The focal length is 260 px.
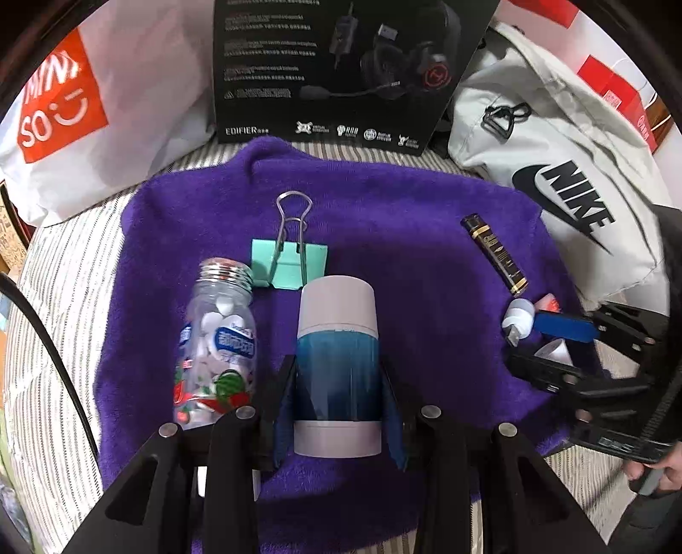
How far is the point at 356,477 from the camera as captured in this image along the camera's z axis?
0.111 metres

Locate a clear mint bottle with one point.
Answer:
(218, 345)

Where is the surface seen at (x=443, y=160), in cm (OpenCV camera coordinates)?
(12.5, -15.8, 25.8)

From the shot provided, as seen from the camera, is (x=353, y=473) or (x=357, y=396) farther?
(x=353, y=473)

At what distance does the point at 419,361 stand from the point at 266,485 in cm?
10.9

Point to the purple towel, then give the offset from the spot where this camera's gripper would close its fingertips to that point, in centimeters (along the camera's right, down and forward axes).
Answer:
[405,213], offset (5.2, -9.7, 5.7)

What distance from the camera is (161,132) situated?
0.455 ft

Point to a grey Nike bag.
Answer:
(554, 171)

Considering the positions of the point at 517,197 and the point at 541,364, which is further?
the point at 517,197

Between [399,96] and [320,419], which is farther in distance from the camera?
[399,96]

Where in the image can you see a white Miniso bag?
(64, 107)

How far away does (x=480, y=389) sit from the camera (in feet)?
0.472

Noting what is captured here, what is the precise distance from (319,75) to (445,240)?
16.9 centimetres

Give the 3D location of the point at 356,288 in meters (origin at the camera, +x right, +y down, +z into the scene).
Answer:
(0.008, -0.003, 0.106)

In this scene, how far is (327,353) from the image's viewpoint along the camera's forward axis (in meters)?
0.093

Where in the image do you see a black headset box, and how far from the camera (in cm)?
[341,73], 15.2 cm

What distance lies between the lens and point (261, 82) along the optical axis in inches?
5.90

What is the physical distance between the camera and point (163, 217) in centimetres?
12.9

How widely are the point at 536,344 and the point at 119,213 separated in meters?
0.361

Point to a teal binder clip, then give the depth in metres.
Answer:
(290, 264), 0.140 metres

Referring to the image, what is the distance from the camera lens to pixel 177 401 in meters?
0.085

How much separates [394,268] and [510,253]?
12.5 cm

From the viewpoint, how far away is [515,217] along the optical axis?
20.1 centimetres
